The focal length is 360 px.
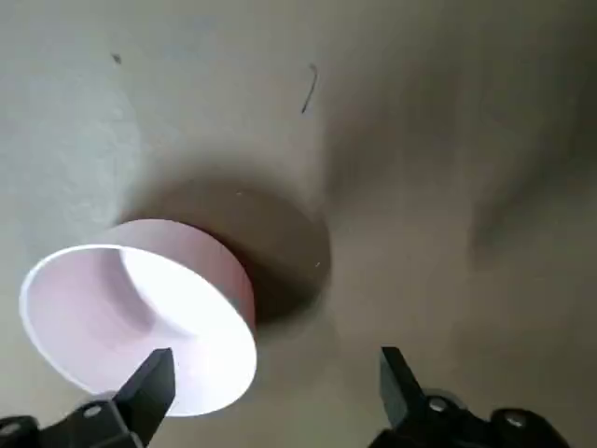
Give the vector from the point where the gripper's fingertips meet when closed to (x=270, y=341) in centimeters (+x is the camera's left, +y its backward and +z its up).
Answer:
(1.1, -8.5, -2.3)

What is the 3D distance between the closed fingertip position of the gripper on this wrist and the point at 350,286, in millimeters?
70

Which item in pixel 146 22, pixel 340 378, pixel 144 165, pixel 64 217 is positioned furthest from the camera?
pixel 340 378

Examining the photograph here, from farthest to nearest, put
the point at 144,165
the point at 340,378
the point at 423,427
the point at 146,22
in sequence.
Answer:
the point at 340,378 > the point at 144,165 > the point at 146,22 > the point at 423,427

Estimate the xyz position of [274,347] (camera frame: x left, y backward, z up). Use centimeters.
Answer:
(1.7, -24.4, -8.2)

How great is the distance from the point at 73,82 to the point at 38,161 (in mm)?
52

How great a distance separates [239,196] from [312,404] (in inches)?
6.87

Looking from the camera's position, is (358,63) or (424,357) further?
(424,357)

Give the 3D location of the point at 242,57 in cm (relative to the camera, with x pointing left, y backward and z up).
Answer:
(2.5, -15.6, 7.3)

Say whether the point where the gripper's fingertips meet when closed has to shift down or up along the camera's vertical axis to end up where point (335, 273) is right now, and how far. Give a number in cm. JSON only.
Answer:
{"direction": "up", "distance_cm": 2.7}

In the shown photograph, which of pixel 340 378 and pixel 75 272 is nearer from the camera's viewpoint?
pixel 75 272

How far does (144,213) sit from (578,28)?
8.48 inches

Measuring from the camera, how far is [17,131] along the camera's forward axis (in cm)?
18.3

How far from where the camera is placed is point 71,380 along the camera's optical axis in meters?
0.20

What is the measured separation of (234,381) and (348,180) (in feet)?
0.42

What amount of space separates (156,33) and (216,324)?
0.17 metres

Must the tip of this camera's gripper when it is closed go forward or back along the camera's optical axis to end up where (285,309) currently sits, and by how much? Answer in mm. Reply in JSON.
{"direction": "forward", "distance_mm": 70}

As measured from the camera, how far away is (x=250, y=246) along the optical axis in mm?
205

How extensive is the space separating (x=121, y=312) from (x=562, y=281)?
0.26 m

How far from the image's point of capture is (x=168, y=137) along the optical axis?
17.7 cm

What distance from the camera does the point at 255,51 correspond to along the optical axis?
0.505ft

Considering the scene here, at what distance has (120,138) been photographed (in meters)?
0.18

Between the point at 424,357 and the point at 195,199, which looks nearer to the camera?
the point at 195,199

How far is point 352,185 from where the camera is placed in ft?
0.59

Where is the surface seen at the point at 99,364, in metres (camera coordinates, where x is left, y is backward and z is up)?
(0.120, -0.215, -0.083)

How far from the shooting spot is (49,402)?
0.30m

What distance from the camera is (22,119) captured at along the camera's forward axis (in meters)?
0.18
